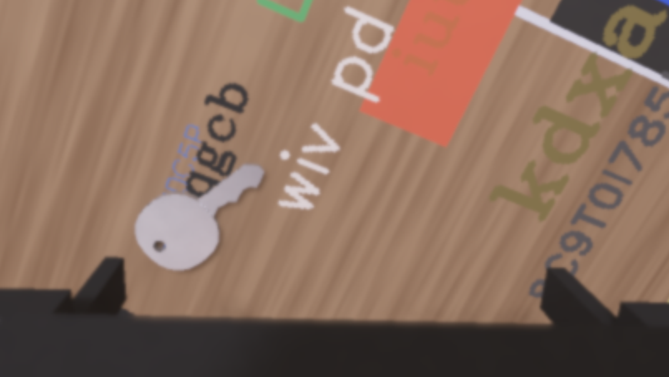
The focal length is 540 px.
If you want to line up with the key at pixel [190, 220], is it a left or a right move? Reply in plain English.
With respect to the fingers, the key at pixel [190, 220] is located on the left.
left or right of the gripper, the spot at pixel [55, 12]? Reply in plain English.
Relative to the gripper, the spot at pixel [55, 12] is on the left.
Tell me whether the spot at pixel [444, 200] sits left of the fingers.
Nope.
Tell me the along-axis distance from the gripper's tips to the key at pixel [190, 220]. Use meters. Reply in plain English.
The forward offset of the key at pixel [190, 220] from the gripper's fingertips along the gripper's pointing direction is 0.054 m.
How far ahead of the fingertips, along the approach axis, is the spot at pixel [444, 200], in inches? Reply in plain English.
Only counting the approach direction, the spot at pixel [444, 200] is forward of the fingertip plane by 2.3 in.
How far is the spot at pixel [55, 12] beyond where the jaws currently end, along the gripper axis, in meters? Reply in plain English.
To be level with the spot at pixel [55, 12], the gripper must still advance 0.054 m.
